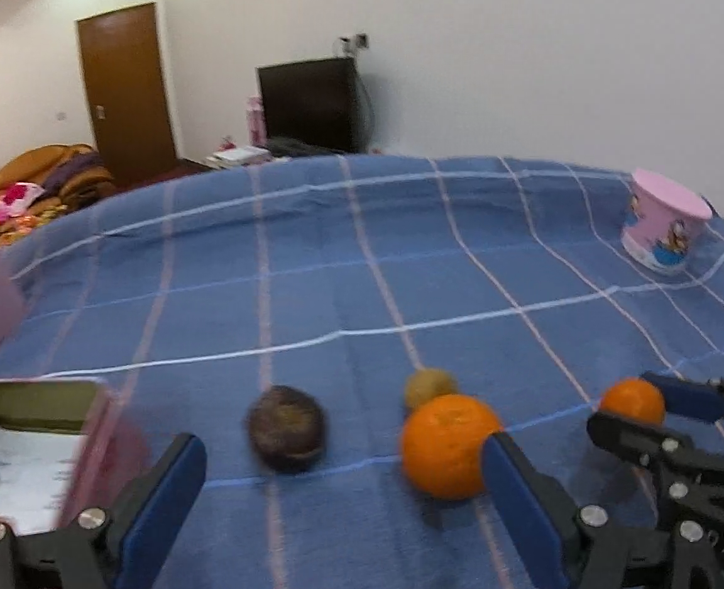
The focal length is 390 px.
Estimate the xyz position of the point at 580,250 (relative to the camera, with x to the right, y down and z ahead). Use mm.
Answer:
(220, -49, 343)

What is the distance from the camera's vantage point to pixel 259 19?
186.2 centimetres

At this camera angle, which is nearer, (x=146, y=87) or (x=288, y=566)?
(x=288, y=566)

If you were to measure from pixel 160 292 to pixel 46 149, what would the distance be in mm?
3851

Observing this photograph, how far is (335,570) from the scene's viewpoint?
122 millimetres

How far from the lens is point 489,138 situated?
119.3 cm

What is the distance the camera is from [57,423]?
16.6 cm

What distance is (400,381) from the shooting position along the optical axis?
0.686ft

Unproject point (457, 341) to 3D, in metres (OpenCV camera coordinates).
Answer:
(0.060, 0.029, 0.237)

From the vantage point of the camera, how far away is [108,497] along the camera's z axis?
12.0 centimetres

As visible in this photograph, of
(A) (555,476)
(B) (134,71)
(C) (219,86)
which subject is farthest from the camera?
(B) (134,71)

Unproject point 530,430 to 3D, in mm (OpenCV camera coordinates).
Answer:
(88, 68, 177)

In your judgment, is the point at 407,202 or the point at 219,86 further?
the point at 219,86

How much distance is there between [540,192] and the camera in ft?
1.227

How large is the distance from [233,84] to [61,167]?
1.677m

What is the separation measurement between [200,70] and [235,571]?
3.585 meters

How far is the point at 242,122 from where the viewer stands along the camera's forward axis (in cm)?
250.6

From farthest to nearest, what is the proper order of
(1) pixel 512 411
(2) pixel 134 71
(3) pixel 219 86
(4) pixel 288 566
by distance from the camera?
(2) pixel 134 71 → (3) pixel 219 86 → (1) pixel 512 411 → (4) pixel 288 566

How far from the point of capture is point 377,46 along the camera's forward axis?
1372mm

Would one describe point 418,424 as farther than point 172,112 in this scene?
No

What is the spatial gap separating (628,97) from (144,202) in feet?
3.691

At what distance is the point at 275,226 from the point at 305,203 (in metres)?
0.035

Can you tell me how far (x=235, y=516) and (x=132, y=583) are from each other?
0.100 m
